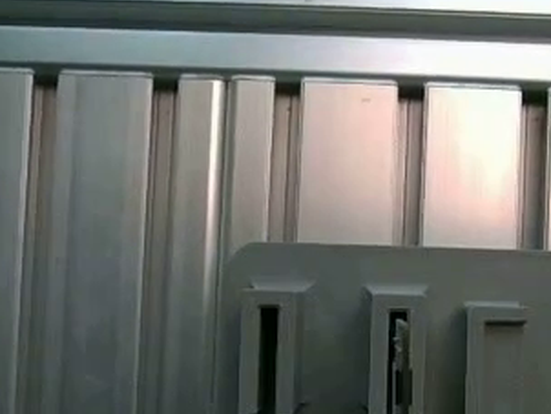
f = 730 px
Camera distance of pixel (104, 301) (inches)? Tell me briefly.
=> 9.2 inches.
Please tell me the depth of pixel (124, 46) as seen from the camera. I need it in inches. Tell me briefly.
=> Around 9.5 inches.
I'm wondering how far pixel (499, 115) is from pixel (15, 62). I need it in inches. Tell me briefly.
=> It's about 6.2 inches.
What distance is pixel (15, 62) from the camera at (inches)? Tell me briefly.
=> The camera is 9.7 inches from pixel (15, 62).
What's the depth to pixel (499, 115) (inches)? Tell me briefly.
=> Close to 8.9 inches.
Where along the depth axis is pixel (263, 77), counting from the camera (inches)? Tell me briefly.
=> Its depth is about 9.3 inches.
How far off is pixel (418, 314) from whoever took this picture (inches)? Tell me briefly.
=> Depth: 8.1 inches.
